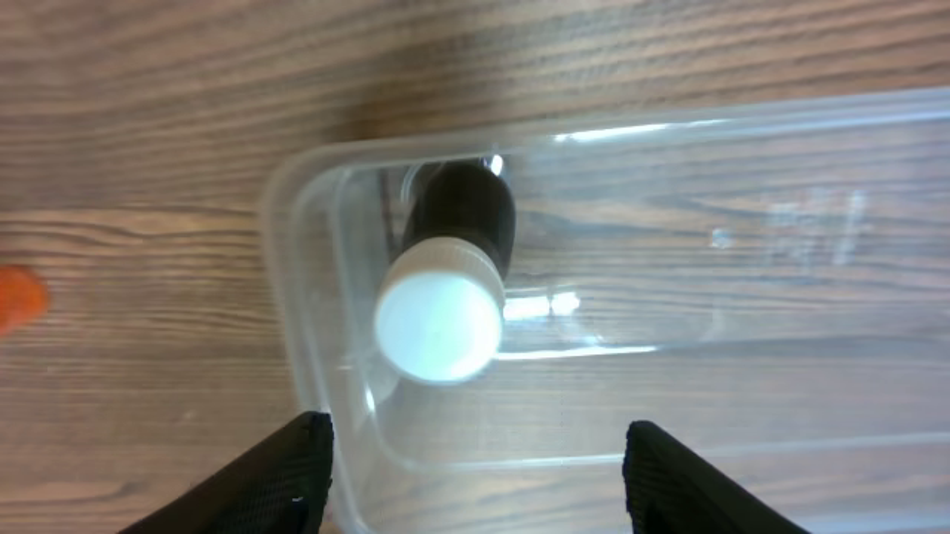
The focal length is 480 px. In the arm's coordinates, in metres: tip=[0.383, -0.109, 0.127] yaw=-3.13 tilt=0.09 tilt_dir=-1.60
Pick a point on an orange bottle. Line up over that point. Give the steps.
Orange bottle: at (24, 297)
Going straight down, the gripper lands at: (472, 390)
Error right in the picture ≈ -0.203 m
Error up in the picture ≈ -0.026 m (measured parallel to the ground, though from here the point appears above the landing spot)
Picture right, in the arm's axes = (cos(yaw), sin(yaw)) = (cos(-3.13), sin(-3.13)) = (-1.000, -0.012)
Picture up, in the arm's axes = (-sin(yaw), cos(yaw)) = (0.012, -1.000)
Move = error right * picture right + error up * picture up = -0.203 * (-1.000, -0.012) + (-0.026) * (0.012, -1.000) = (0.203, 0.028) m
Goal = tip + move = (0.383, -0.109) + (0.203, 0.028) = (0.586, -0.081) m
Length of the move = sqrt(0.203^2 + 0.028^2) = 0.205 m
Lined up before moving (within 0.02 m)? 0.205 >= 0.02, so no
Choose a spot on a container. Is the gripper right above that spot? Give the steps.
Container: at (728, 282)
Going straight down, the gripper lands at: (472, 390)
Error right in the picture ≈ 0.119 m
Error up in the picture ≈ -0.018 m (measured parallel to the ground, though from here the point appears above the landing spot)
Picture right, in the arm's axes = (cos(yaw), sin(yaw)) = (cos(-3.13), sin(-3.13)) = (-1.000, -0.012)
Picture up, in the arm's axes = (-sin(yaw), cos(yaw)) = (0.012, -1.000)
Move = error right * picture right + error up * picture up = 0.119 * (-1.000, -0.012) + (-0.018) * (0.012, -1.000) = (-0.119, 0.017) m
Goal = tip + move = (0.383, -0.109) + (-0.119, 0.017) = (0.264, -0.092) m
Length of the move = sqrt((-0.119)^2 + 0.017^2) = 0.120 m
Lined up (within 0.02 m)? 0.120 >= 0.02, so no
